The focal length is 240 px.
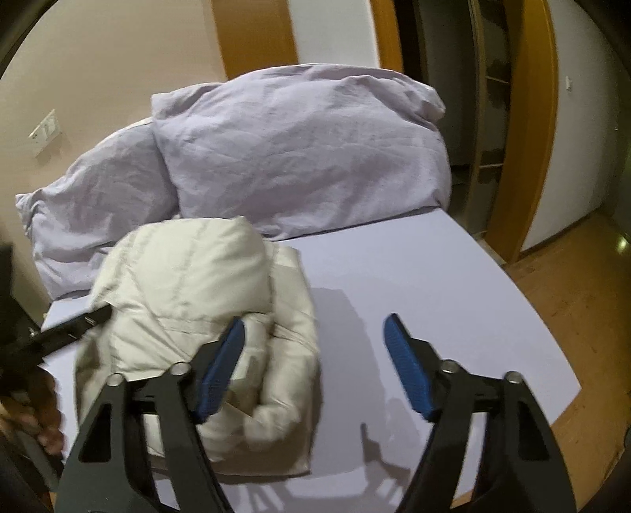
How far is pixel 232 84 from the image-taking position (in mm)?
350

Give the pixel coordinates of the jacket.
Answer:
(189, 284)

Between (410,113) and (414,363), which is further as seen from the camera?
(410,113)

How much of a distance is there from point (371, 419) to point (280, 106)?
46.5 cm

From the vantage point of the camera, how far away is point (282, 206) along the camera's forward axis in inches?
16.89

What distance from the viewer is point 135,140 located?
357mm

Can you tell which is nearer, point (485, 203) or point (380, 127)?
point (380, 127)

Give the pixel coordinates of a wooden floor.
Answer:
(572, 300)

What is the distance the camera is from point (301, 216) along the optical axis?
441 mm

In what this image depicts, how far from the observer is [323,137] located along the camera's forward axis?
37.2 centimetres

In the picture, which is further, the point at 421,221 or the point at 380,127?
the point at 421,221

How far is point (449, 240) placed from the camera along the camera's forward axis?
397 millimetres

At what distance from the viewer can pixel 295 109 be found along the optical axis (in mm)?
354

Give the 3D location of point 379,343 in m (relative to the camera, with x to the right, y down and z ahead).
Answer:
(0.080, 0.108, 0.282)

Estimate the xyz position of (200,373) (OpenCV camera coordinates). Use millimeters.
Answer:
(-40, 41, 71)

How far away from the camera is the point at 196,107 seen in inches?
14.15

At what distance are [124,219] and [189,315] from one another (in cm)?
43.7

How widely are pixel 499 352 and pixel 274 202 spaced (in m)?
0.427

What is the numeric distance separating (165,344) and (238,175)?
0.320m
